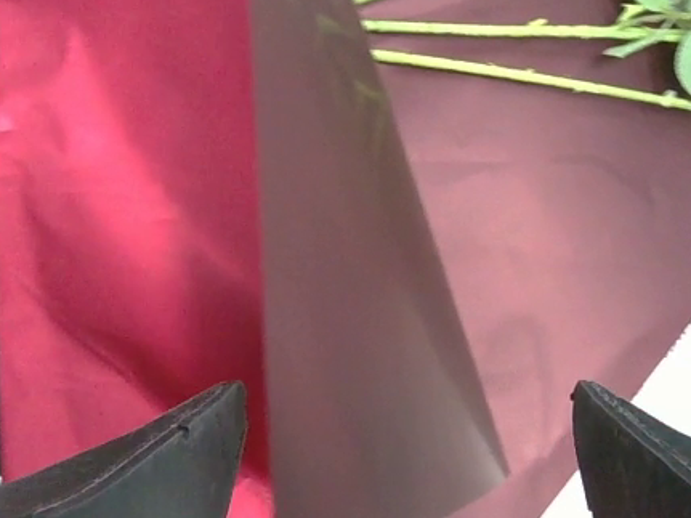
Need the closer of the spot at column 181, row 321 and the spot at column 140, row 435 to the camera.
A: the spot at column 181, row 321
B: the spot at column 140, row 435
-> B
How far off is the spot at column 247, row 361 from whoever took this picture?
A: 0.178 m
B: 0.269 m
-> B
The spot at column 387, row 374 is how far from the spot at column 181, row 321?
A: 0.119 m
B: 0.067 m
C: 0.021 m
D: 0.038 m
-> A
How far apart are the spot at column 512, row 390 and the spot at column 626, row 412 in real space, point to point?
A: 0.306 m
B: 0.200 m
-> B
At what distance from the camera does the spot at column 387, row 374 appear?
A: 0.089 m
B: 0.359 m
C: 0.719 m
D: 0.179 m
-> D
Give the depth of the spot at column 50, row 268 relative to the camera.
A: 0.101 m
B: 0.164 m
C: 0.063 m
D: 0.265 m
-> D
What is the distance between the spot at column 50, row 268 and the spot at column 247, row 361, measured point to point?
A: 0.086 m
B: 0.022 m
C: 0.043 m
D: 0.011 m
-> A
Quick one: depth of the spot at column 626, row 412?
A: 0.034 m
B: 0.061 m
C: 0.111 m
-> C
